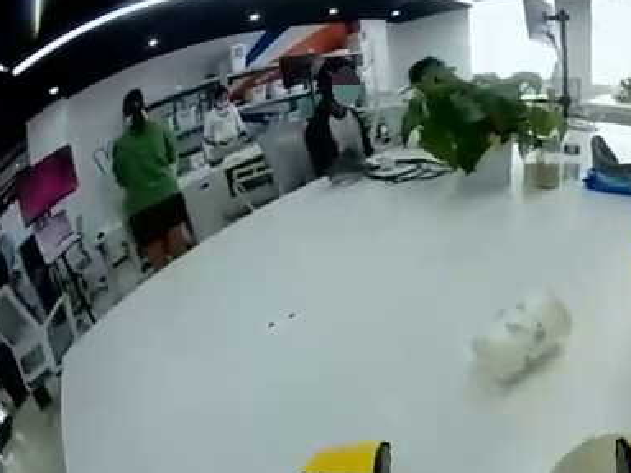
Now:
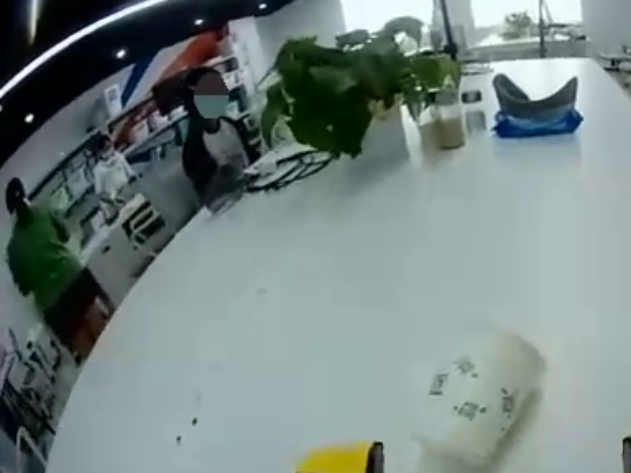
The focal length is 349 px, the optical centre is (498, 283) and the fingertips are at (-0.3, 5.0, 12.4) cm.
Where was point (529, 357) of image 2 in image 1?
[561, 312]
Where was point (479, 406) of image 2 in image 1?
[521, 328]
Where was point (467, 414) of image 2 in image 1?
[512, 331]
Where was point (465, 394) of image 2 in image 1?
[515, 318]
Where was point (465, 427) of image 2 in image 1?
[509, 342]
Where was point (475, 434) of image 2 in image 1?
[513, 345]
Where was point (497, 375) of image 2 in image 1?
[538, 313]
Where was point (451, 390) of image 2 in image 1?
[506, 315]
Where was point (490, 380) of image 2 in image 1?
[533, 315]
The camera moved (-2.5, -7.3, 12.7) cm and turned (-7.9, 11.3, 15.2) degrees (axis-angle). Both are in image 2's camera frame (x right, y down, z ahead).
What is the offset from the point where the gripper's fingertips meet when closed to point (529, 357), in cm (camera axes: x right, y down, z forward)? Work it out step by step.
Match in image 1: (561, 312)
Lens distortion: small
Without the rotation = (561, 312) rotated by (7.9, -11.3, -15.2) degrees = (491, 256)
Disparity in y = 256 − 357 = -101 px
Pixels from centre = 256 − 283 = -27 px
Depth = (focal length × move down − pixels from centre × move ahead) ÷ disparity = (349 × (-7.3) − (-27) × 12.7) ÷ (-101) = (-2547.7 − (-342.9)) ÷ (-101) = -2204.8 ÷ (-101) = 21.8 cm
Right of the camera = (x − centre x) × depth ÷ focal length = (529 − 498) × 21.8 ÷ 349 = 1.9 cm
Down from the camera = (y − centre y) × depth ÷ focal length = (357 − 283) × 21.8 ÷ 349 = 4.6 cm
Offset = (right, down, depth) − fingertips = (1.9, 4.6, 21.8) − (-0.3, 5.0, 12.4) = (2.2, -0.4, 9.4) cm
Would closing now pinch that exact spot? no
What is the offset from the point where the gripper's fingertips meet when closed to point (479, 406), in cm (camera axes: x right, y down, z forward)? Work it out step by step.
Match in image 1: (521, 328)
Lens distortion: small
Without the rotation = (521, 328) rotated by (7.9, -11.3, -15.2) degrees = (457, 282)
Disparity in y = 282 − 406 = -124 px
Pixels from centre = 282 − 283 = -1 px
Depth = (focal length × move down − pixels from centre × move ahead) ÷ disparity = (349 × (-7.3) − (-1) × 12.7) ÷ (-124) = (-2547.7 − (-12.7)) ÷ (-124) = -2535 ÷ (-124) = 20.4 cm
Right of the camera ≈ -1.2 cm
Down from the camera ≈ 7.6 cm
Offset = (right, down, depth) − fingertips = (-1.2, 7.6, 20.4) − (-0.3, 5.0, 12.4) = (-0.9, 2.6, 8.0) cm
Would closing now pinch that exact spot? no
